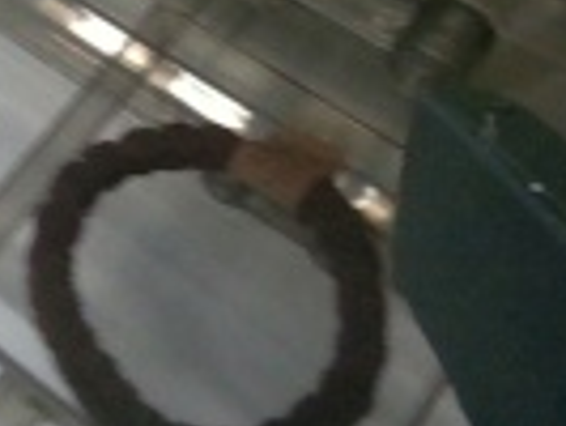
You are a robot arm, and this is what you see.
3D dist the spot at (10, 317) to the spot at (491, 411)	13 cm
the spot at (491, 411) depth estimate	9 cm
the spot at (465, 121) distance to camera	9 cm
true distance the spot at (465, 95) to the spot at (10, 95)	14 cm
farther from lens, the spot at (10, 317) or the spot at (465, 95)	The spot at (10, 317)
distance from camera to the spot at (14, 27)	22 cm
